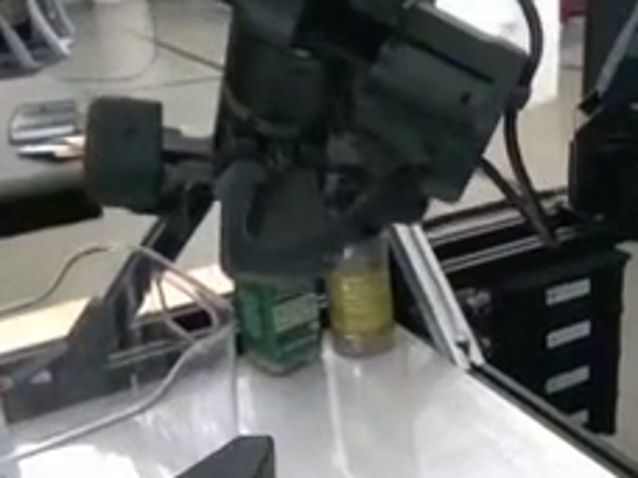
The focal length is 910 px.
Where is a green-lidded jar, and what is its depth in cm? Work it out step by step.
Location: (281, 308)
Edges: (239, 328), (320, 328)
Apparent size = 320 - 239 = 81 px
True size ≈ 5.4 cm
Distance = focal length * true size / apparent size = 910 * 5.4 / 81 = 60.7 cm
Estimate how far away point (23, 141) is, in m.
0.977
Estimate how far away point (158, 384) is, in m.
0.606
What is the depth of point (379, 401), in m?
0.573
